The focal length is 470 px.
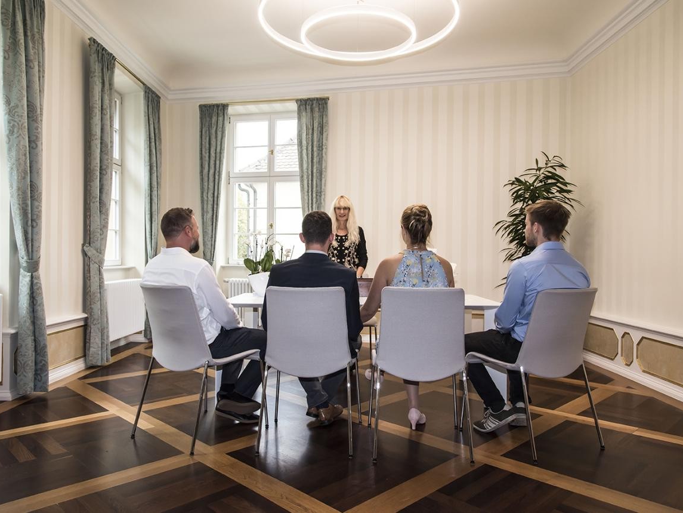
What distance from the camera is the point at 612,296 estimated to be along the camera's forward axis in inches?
179

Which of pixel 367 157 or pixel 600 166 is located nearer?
pixel 600 166

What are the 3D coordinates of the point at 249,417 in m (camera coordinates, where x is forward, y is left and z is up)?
(2.90, 0.57, -1.00)

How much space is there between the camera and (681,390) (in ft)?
11.5

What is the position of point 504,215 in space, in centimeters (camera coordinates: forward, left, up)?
(564, -197, 50)

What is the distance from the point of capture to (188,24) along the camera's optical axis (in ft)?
16.3

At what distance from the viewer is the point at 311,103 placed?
19.6 ft

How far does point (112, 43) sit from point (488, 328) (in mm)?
4619

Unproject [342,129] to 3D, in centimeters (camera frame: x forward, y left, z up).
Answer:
(602, -1, 164)

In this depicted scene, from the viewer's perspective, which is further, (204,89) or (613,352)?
(204,89)

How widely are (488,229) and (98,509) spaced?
16.1ft

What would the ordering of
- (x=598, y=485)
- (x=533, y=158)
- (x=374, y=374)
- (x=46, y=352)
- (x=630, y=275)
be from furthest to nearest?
(x=533, y=158) → (x=630, y=275) → (x=46, y=352) → (x=374, y=374) → (x=598, y=485)

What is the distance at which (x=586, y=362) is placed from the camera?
4883 mm

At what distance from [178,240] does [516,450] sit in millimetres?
2217

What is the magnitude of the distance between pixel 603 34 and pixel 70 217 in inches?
214

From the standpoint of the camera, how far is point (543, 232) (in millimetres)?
2621

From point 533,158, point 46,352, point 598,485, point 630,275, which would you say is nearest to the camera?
point 598,485

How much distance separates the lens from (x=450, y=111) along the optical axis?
576cm

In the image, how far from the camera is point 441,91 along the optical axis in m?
5.79

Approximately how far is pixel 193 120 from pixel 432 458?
5.51 m

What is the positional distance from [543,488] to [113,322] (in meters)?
4.30

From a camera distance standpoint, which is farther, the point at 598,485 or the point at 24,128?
the point at 24,128

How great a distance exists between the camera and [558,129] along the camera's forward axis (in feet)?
18.2
